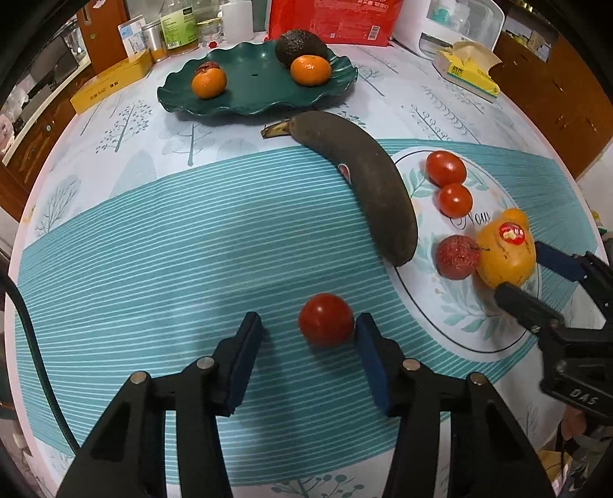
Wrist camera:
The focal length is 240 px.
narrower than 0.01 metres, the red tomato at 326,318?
Nope.
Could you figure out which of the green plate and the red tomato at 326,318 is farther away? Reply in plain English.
In this photo, of the green plate and the red tomato at 326,318, the more distant one is the green plate.
